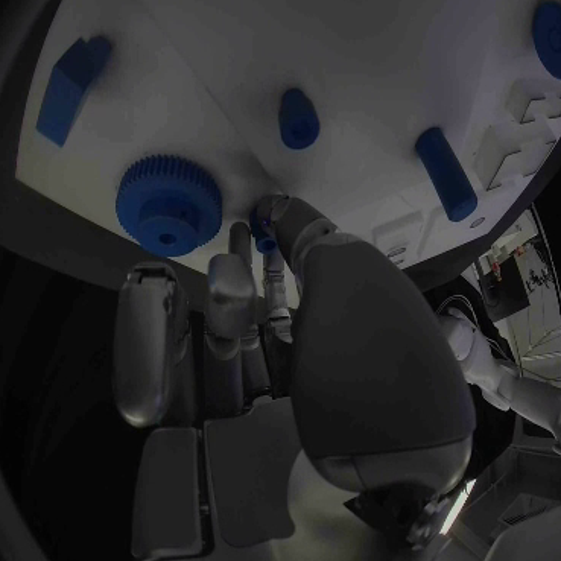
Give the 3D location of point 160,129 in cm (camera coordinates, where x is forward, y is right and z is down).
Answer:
(7.4, -5.5, -5.3)

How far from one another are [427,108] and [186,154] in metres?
0.115

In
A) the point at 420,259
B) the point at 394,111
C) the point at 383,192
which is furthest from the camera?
the point at 420,259

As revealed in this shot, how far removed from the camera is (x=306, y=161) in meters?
0.089

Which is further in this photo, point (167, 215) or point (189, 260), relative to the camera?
point (189, 260)

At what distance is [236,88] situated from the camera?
56 millimetres

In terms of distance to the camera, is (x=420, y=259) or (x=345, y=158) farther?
(x=420, y=259)

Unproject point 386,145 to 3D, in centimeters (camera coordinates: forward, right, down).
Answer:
(8.1, 5.1, -5.3)

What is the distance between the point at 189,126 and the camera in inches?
3.01

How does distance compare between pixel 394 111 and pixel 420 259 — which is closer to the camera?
pixel 394 111

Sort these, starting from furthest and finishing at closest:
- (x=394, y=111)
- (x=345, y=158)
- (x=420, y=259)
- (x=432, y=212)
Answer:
(x=420, y=259)
(x=432, y=212)
(x=345, y=158)
(x=394, y=111)

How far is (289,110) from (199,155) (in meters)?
0.055

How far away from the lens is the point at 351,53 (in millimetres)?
48

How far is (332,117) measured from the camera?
0.069 m

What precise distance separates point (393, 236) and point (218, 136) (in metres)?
0.168

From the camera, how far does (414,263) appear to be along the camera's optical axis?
0.908 feet

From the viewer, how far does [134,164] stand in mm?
83

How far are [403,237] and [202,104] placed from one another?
197mm

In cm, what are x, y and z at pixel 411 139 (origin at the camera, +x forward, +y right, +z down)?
(7.7, 6.3, -5.7)

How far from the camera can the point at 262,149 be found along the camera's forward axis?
7.7 cm

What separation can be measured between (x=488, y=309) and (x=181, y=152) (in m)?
1.765

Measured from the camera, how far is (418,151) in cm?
7.8

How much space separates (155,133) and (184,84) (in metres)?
0.024
